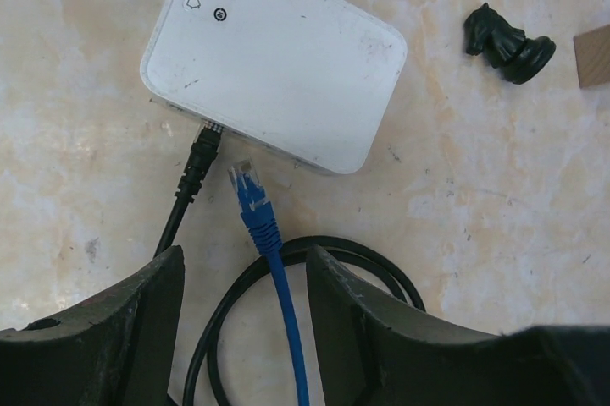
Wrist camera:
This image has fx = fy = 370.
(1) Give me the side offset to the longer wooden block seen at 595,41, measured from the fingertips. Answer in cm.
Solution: Right 18.5 centimetres
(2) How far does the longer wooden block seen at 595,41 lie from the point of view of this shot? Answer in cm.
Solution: 19.3 centimetres
